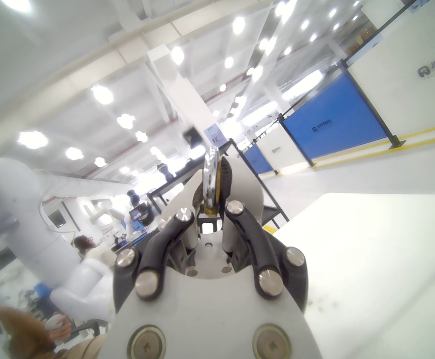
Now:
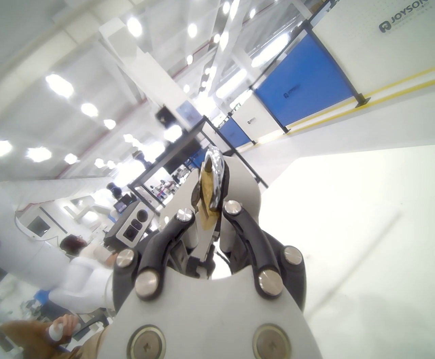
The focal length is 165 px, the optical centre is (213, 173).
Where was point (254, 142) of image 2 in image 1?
[276, 172]
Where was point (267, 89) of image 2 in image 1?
[295, 122]
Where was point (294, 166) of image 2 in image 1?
[323, 202]
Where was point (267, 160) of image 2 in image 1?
[288, 192]
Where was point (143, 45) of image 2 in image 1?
[183, 71]
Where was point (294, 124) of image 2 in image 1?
[320, 159]
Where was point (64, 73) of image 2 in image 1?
[110, 86]
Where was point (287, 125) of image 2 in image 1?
[313, 159]
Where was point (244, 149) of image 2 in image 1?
[266, 177]
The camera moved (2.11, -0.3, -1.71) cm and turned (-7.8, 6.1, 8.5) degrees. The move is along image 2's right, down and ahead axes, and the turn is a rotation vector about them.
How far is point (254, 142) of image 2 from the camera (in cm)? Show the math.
In image 1: (276, 172)
Lens distortion: small
With the camera's turn undone = (276, 172) rotated by (7.8, -6.1, -8.5) degrees = (255, 142)
Shift in x = 255 - 254 = 1 px, too small to triangulate
Depth by eye ~ 424.7 cm
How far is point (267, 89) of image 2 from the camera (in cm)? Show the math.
In image 1: (295, 122)
Lens distortion: small
With the camera's turn undone = (295, 122) rotated by (7.8, -6.1, -8.5) degrees = (268, 88)
Shift in x = 268 - 267 = 1 px, too small to triangulate
Depth by eye ~ 287.9 cm
